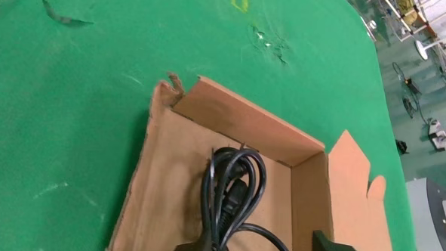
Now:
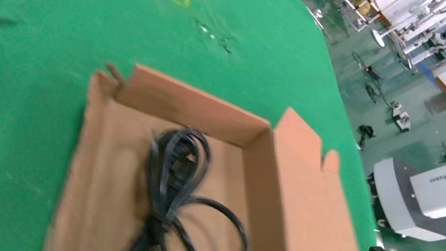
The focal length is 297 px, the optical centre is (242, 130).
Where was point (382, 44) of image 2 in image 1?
[425, 57]
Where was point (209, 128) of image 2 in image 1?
[261, 146]
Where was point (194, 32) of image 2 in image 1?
[250, 40]
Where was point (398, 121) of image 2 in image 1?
[433, 139]
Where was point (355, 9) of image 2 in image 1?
[401, 18]
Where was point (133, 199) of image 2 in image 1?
[183, 218]
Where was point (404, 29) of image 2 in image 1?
out of view
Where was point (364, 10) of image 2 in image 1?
[410, 19]
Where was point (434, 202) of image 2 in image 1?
out of view
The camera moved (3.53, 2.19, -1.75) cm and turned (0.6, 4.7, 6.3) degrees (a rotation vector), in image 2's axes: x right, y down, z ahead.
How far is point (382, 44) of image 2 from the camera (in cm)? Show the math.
In image 1: (425, 57)
Lens distortion: small
Corrected for the turn = (425, 57) rotated by (-0.6, -4.7, -6.3) degrees = (384, 46)
Shift in x = 384 - 382 = 2 px, too small to triangulate
Estimated depth ≈ 502.1 cm
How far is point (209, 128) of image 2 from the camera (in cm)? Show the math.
In image 1: (261, 146)
Lens distortion: small
Corrected for the turn = (261, 146) rotated by (-0.6, -4.7, -6.3) degrees = (238, 148)
Shift in x = 238 - 209 = 29 px
Pixels from centre = 238 - 242 = -4 px
Depth = (focal length * move right - pixels from centre * move ahead) / shift = (297 * 3.53 - (-4) * (-1.75)) / 29 = (1048.41 - 7) / 29 = 1041.41 / 29 = 35.9 cm
